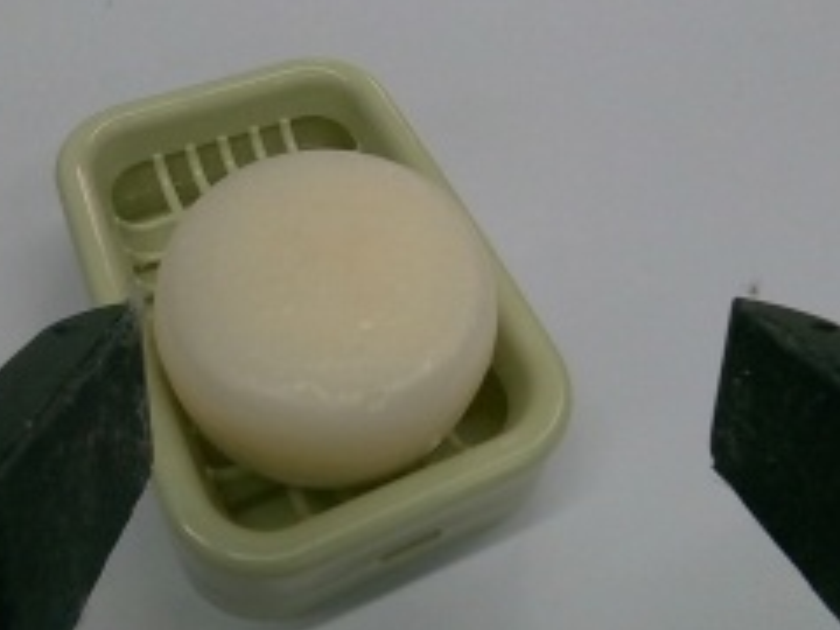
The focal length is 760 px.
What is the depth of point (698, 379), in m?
0.192
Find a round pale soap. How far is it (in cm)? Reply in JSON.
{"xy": [323, 313], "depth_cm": 14.0}
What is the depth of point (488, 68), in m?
0.250
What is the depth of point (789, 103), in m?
0.250
